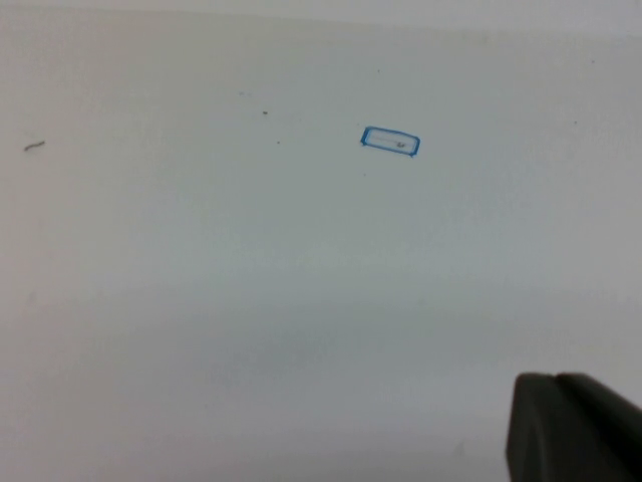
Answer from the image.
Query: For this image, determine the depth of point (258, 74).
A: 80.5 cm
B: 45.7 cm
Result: B
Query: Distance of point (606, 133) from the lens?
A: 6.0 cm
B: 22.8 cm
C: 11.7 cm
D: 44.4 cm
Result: D
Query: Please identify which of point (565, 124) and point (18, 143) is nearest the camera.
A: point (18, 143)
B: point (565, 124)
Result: A
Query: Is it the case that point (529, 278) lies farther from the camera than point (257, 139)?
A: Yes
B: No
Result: B
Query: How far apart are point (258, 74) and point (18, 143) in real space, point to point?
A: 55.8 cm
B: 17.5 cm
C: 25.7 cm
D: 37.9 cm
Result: B
